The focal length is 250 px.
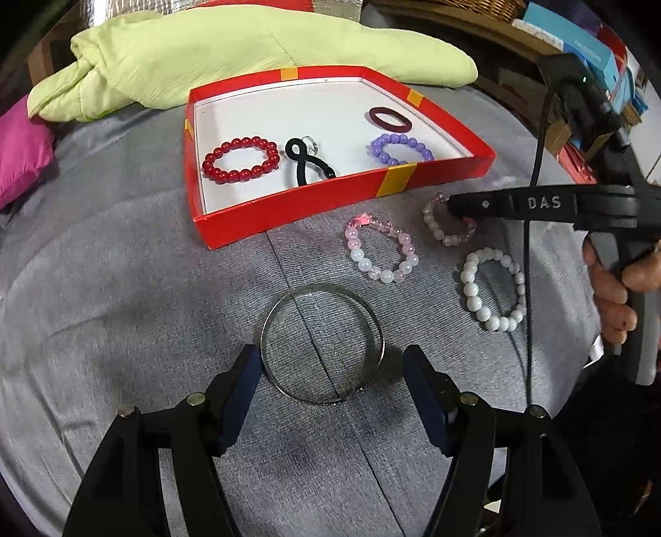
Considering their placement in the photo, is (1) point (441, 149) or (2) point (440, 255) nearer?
(2) point (440, 255)

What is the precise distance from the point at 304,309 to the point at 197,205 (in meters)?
0.094

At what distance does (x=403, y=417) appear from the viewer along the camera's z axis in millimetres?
115

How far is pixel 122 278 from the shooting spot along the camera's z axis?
0.440 ft

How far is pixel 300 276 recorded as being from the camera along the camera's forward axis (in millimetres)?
145

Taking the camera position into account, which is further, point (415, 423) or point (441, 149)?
point (441, 149)

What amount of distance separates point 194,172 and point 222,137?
0.244 ft

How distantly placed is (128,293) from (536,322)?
0.292 m

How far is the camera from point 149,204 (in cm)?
16.7

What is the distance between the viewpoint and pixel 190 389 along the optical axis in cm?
11.0

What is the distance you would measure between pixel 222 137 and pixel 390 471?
0.296m

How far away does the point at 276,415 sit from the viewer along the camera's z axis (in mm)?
111

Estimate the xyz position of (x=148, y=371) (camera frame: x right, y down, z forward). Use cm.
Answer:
(-10.2, 4.9, 11.0)

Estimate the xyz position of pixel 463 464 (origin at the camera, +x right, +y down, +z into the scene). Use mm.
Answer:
(34, 46, 46)

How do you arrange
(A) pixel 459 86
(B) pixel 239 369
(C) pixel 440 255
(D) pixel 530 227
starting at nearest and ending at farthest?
1. (B) pixel 239 369
2. (C) pixel 440 255
3. (D) pixel 530 227
4. (A) pixel 459 86

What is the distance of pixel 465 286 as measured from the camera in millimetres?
145

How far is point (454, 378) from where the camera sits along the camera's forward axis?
0.124 m

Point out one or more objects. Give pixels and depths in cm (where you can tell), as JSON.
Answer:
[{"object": "black hair tie", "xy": [301, 170]}, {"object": "white bead bracelet", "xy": [493, 289]}, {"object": "pale pink bracelet", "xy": [448, 221]}, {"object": "light green quilt", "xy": [248, 50]}, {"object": "grey cloth", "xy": [124, 289], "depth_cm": 13.0}, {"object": "silver bangle", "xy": [322, 343]}]
